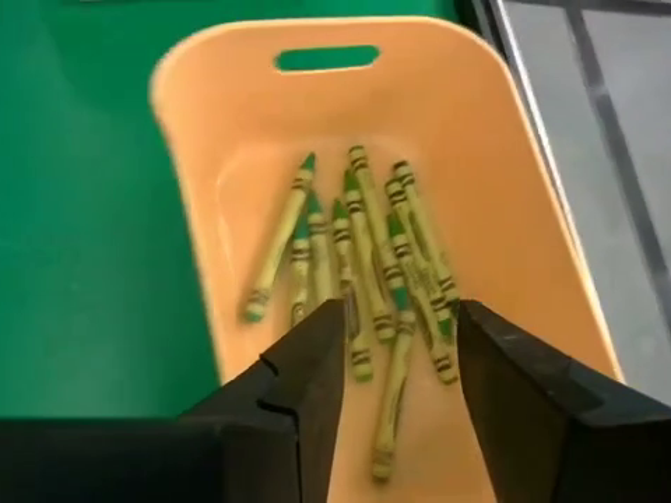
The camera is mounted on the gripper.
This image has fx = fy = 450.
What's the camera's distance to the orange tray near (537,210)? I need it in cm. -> Somewhere near 18.7 centimetres.
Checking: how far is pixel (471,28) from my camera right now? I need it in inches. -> Pixel (471,28) sits about 11.2 inches away.
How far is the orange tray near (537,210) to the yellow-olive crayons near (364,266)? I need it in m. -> Close to 0.086 metres.
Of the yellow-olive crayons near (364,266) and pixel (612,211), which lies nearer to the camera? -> Pretty sure it's the yellow-olive crayons near (364,266).
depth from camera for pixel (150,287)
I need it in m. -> I'd estimate 0.212 metres.
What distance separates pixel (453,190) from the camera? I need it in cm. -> I'd say 23.6 centimetres.
